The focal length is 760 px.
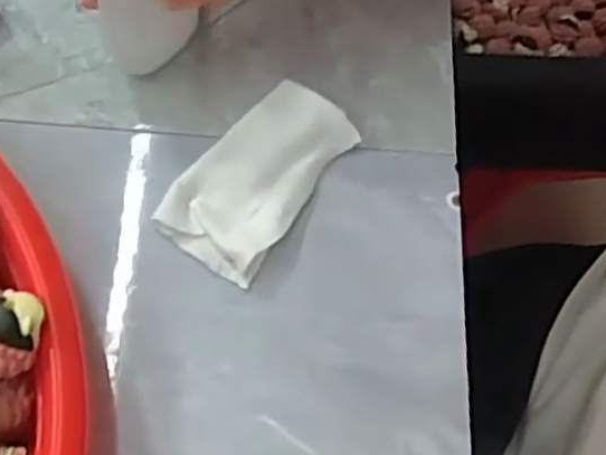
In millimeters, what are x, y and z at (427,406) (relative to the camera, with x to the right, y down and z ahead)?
(34, 49, 218)

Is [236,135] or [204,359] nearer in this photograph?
[204,359]

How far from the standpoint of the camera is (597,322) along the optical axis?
1.205 feet

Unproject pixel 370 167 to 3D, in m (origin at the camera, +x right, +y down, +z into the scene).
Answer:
(0.021, -0.020, 0.245)

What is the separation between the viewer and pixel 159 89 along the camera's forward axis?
0.248m

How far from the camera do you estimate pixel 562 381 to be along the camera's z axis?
36.2 centimetres

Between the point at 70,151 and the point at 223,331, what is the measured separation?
0.075m

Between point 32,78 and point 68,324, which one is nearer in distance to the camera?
point 68,324

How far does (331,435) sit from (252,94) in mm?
110

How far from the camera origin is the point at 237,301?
22.5cm

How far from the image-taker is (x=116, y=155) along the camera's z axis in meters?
0.238

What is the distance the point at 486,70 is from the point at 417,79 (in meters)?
0.178

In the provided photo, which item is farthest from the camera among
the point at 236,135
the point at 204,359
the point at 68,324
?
the point at 236,135

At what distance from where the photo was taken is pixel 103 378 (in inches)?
8.28

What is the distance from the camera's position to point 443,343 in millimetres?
225

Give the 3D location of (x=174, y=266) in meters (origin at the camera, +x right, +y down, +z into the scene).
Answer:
(-0.038, 0.011, 0.226)

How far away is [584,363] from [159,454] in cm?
22.4

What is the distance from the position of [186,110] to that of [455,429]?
127 mm

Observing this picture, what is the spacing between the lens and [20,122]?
0.239 meters

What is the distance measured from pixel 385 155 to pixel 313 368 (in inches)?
2.85

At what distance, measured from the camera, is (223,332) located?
221 millimetres

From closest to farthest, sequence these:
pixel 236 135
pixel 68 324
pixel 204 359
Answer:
pixel 68 324 → pixel 204 359 → pixel 236 135
